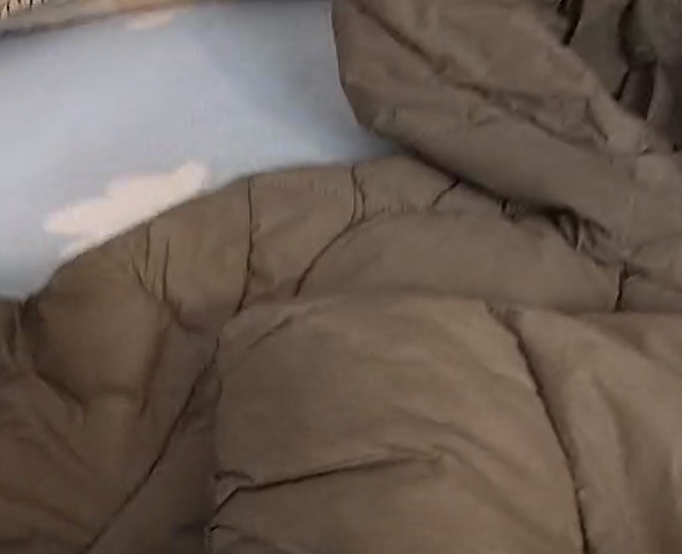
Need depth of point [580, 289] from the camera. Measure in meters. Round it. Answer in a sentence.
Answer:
The distance between the lens and point [580, 289] is 0.18 meters.
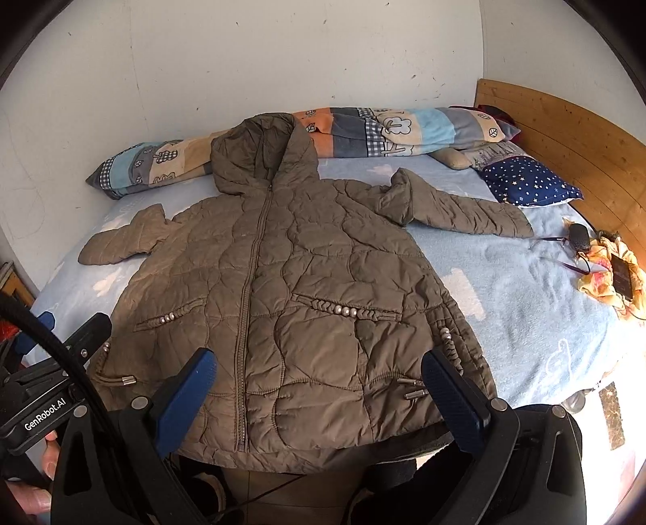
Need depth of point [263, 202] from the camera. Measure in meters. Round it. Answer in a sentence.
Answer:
The distance between the lens and point [263, 202] is 0.53 meters.
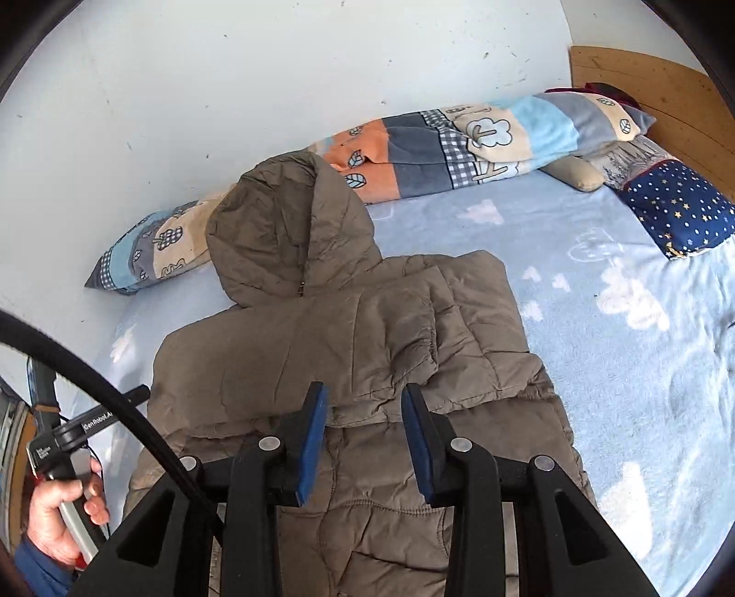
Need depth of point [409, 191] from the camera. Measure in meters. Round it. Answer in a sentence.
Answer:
The distance between the lens and point [409, 191] is 0.58 meters.
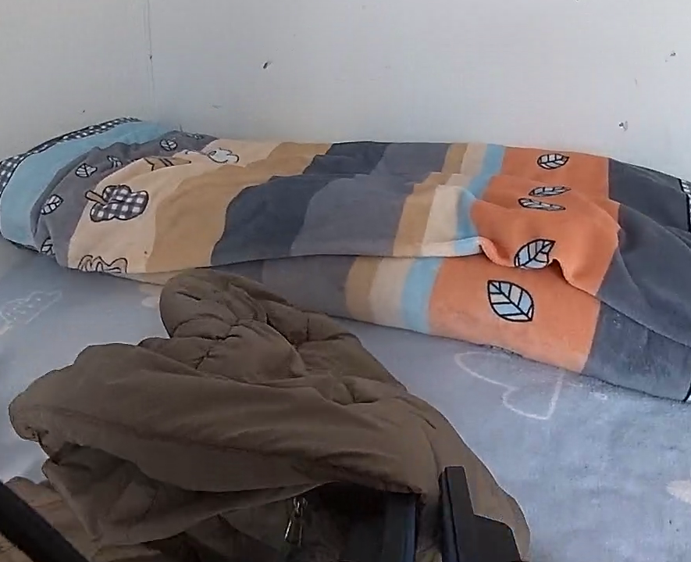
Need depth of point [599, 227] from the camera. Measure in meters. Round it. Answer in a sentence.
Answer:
The distance between the lens and point [599, 227] is 0.45 meters.
